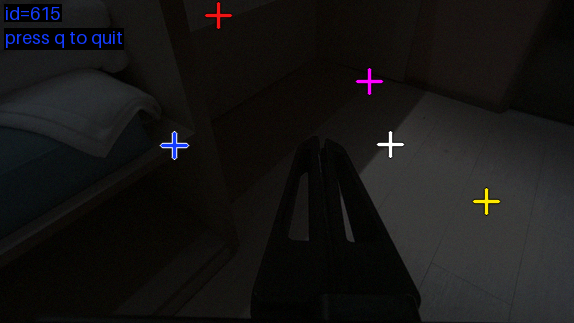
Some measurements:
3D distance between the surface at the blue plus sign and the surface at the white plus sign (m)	0.83
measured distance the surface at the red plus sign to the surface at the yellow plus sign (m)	0.93
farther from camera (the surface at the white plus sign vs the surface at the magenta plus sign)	surface at the magenta plus sign
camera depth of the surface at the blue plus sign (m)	0.53
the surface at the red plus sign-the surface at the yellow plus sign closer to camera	surface at the red plus sign
